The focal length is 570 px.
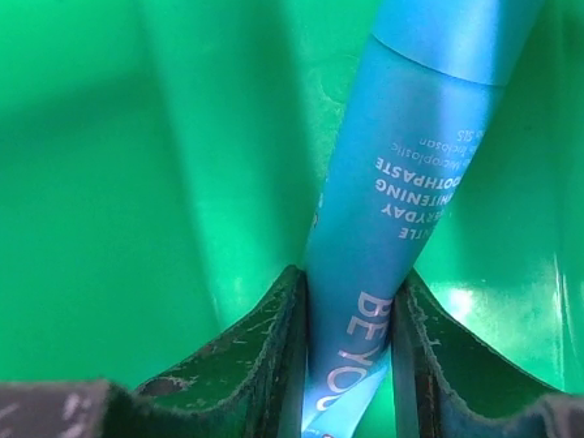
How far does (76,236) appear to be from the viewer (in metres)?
0.13

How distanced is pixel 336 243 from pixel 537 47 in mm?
61

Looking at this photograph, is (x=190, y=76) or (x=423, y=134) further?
(x=190, y=76)

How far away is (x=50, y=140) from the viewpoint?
12.3cm

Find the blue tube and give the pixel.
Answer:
(402, 142)

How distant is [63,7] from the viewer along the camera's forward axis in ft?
0.41

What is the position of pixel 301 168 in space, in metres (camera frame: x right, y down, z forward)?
(0.003, -0.013, 0.142)

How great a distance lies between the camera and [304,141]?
0.454 ft

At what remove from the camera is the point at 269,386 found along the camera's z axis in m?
0.07

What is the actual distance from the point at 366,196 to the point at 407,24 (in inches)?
1.30

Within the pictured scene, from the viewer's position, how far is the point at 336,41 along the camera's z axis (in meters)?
0.13

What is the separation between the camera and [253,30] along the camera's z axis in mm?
131

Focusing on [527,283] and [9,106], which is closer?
[9,106]

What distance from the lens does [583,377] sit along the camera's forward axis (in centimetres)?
13.1

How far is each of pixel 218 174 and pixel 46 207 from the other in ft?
0.14

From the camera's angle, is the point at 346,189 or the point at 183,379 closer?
the point at 183,379

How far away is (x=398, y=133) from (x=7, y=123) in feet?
0.24

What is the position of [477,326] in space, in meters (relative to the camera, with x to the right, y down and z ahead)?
(0.050, 0.029, 0.146)
